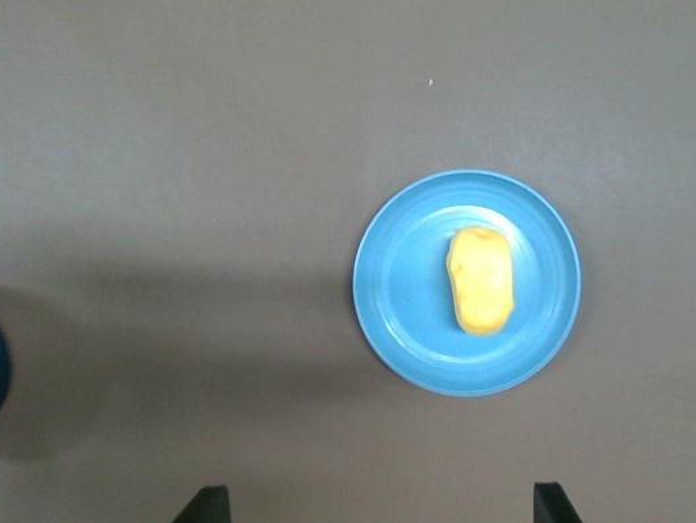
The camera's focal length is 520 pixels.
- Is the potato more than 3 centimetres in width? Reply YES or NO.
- YES.
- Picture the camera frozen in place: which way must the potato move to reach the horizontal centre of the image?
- Left.
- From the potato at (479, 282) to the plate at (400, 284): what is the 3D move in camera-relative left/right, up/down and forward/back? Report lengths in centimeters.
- 6.5 centimetres to the left; 0.0 centimetres down; 4.5 centimetres forward.
